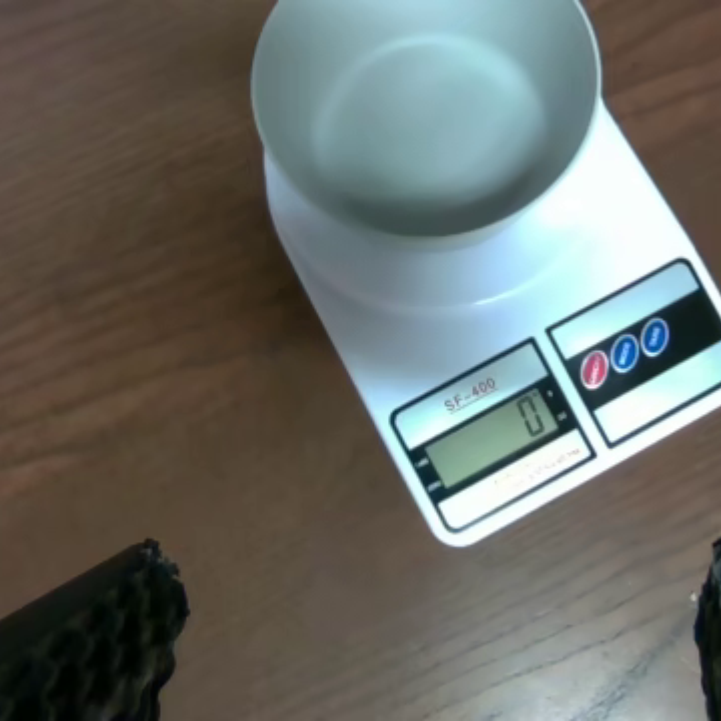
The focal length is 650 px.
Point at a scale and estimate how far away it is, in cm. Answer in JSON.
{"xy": [539, 341], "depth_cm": 26.6}
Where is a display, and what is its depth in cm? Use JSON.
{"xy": [515, 423], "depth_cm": 26.3}
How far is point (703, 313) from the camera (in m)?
0.269
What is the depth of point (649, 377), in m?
0.267
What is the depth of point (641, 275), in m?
0.270
